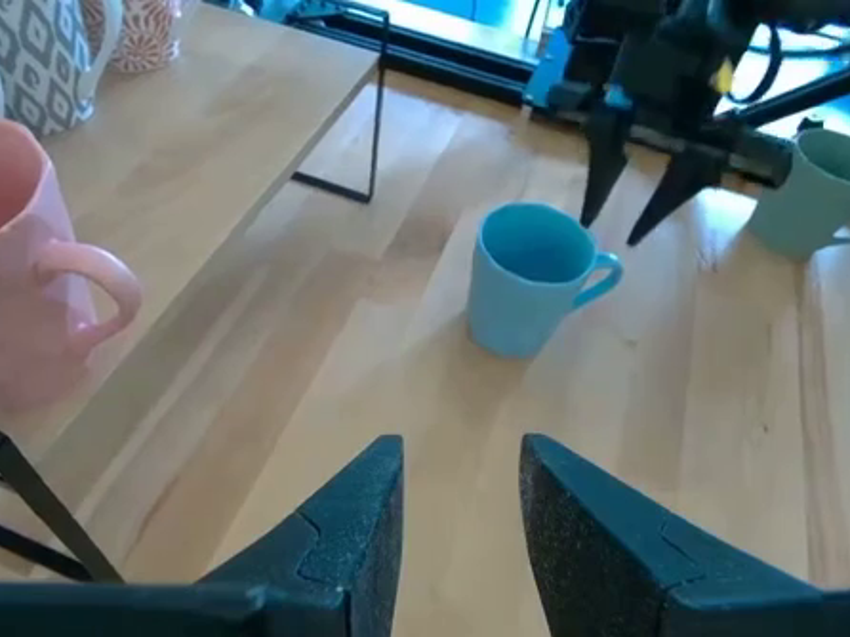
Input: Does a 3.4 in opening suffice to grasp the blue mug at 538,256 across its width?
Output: no
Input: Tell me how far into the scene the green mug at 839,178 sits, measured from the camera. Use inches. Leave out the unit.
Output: 23.8
